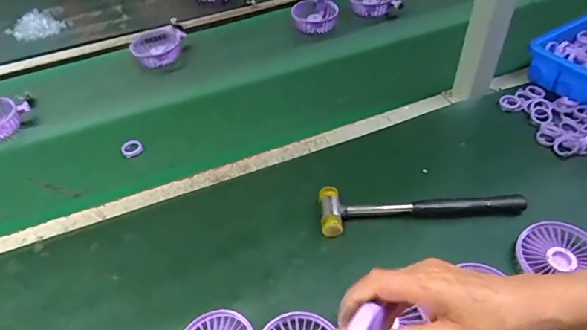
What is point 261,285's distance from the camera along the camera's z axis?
495 millimetres

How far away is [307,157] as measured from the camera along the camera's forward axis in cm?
61.7

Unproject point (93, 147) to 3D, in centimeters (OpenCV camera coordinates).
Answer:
(-29.0, -2.5, 64.6)

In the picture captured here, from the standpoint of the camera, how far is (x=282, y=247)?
51.7 cm

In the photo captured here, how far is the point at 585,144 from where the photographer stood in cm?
60.2

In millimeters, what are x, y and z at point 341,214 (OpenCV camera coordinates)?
(56, 58, 522)

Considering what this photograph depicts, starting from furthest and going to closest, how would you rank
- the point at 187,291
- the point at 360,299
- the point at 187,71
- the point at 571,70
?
the point at 187,71 → the point at 571,70 → the point at 187,291 → the point at 360,299

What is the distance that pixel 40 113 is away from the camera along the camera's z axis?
733 mm

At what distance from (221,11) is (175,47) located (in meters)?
0.176

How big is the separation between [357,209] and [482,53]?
0.291m

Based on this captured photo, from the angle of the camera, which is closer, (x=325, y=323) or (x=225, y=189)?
(x=325, y=323)

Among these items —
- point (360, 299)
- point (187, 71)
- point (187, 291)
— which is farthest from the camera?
point (187, 71)

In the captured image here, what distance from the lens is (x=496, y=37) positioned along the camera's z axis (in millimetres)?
559

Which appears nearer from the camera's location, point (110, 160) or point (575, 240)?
point (575, 240)

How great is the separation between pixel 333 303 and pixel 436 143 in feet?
0.843

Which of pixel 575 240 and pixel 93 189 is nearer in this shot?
pixel 575 240

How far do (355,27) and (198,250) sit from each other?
62.1 cm

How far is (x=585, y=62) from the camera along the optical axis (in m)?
0.747

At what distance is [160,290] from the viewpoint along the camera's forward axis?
49.4cm

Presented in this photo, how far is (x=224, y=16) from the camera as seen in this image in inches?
36.44

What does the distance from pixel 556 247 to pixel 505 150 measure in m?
0.161

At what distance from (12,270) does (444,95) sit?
2.083 ft

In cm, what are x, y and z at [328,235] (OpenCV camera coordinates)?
(4.1, 8.3, 52.1)
